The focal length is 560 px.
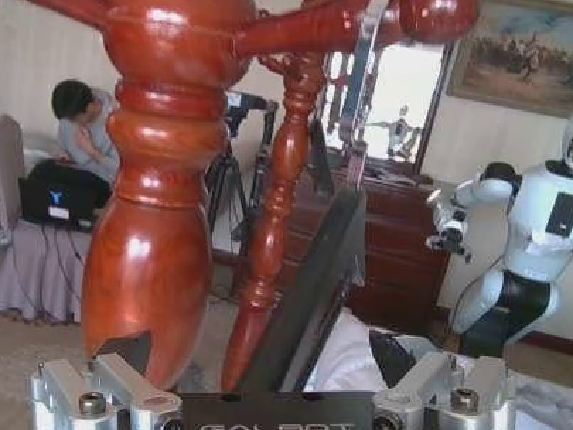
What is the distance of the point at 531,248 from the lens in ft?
6.470

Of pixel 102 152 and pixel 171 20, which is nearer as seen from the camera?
pixel 171 20

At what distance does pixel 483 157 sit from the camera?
11.428ft

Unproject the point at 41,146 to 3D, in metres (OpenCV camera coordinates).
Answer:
(-1.732, -0.487, 3.794)

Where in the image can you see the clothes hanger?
[358, 82]

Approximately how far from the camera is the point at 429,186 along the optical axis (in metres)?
3.201

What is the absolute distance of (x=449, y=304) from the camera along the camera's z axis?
12.139 ft

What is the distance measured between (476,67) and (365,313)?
1.569 metres

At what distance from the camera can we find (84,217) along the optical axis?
2.569 meters

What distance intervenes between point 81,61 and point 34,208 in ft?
5.113

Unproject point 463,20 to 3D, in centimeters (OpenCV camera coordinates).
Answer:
(7.3, -8.1, 23.9)

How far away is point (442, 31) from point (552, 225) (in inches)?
73.31

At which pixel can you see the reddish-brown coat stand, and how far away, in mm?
(164, 111), 299 mm

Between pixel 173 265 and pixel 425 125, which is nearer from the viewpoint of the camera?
pixel 173 265

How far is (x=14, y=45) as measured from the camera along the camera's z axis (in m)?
3.714

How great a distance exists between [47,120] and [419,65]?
2.511 m

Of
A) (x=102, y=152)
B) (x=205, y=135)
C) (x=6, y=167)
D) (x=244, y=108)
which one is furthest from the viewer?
(x=102, y=152)

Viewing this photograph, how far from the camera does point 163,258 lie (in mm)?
318

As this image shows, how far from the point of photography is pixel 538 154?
3.440 m
